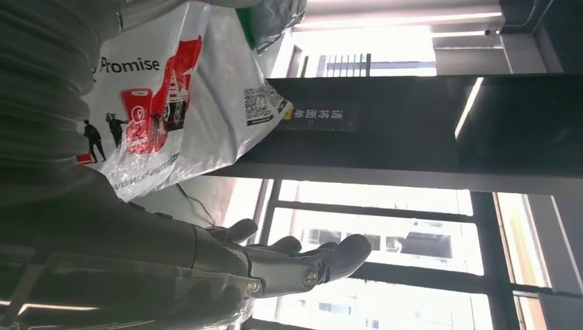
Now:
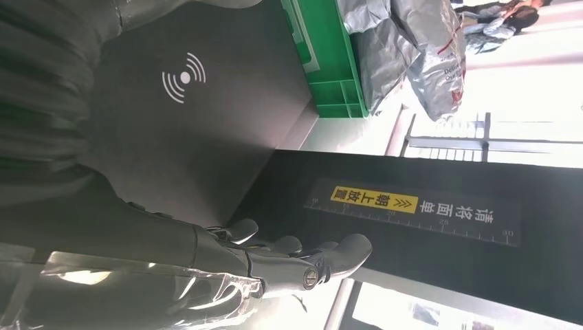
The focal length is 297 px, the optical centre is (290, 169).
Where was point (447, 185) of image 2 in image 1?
[313, 96]
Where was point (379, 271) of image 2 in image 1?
[266, 164]
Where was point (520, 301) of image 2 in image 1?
[355, 163]
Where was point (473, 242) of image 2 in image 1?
[329, 132]
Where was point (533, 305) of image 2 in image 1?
[362, 163]
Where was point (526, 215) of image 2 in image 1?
[361, 110]
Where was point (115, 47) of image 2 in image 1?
out of view
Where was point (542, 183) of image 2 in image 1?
[371, 87]
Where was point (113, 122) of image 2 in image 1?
out of view
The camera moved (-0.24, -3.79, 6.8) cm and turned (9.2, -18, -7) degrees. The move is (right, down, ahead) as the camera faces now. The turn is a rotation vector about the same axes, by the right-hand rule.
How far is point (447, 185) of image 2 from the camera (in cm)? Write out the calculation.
In image 1: (313, 96)
Lens distortion: small
Corrected for the turn = (313, 96) rotated by (-9.2, 18, 7) degrees = (417, 151)
Parallax in y = 151 - 185 = -34 px
Pixels from centre = 151 - 169 = -18 px
Depth = (focal length * move down - pixels from centre * move ahead) / parallax = (297 * (-3.79) - (-18) * 6.8) / (-34) = (-1125.63 - (-122.4)) / (-34) = -1003.23 / (-34) = 29.5 cm
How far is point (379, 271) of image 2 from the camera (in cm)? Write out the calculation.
In image 1: (266, 164)
Lens distortion: small
Corrected for the turn = (266, 164) rotated by (-9.2, 18, 7) degrees = (359, 216)
Parallax in y = 216 - 271 = -55 px
Pixels from centre = 216 - 169 = 47 px
Depth = (focal length * move down - pixels from centre * move ahead) / parallax = (297 * (-3.79) - 47 * 6.8) / (-55) = (-1125.63 - 319.6) / (-55) = -1445.23 / (-55) = 26.3 cm
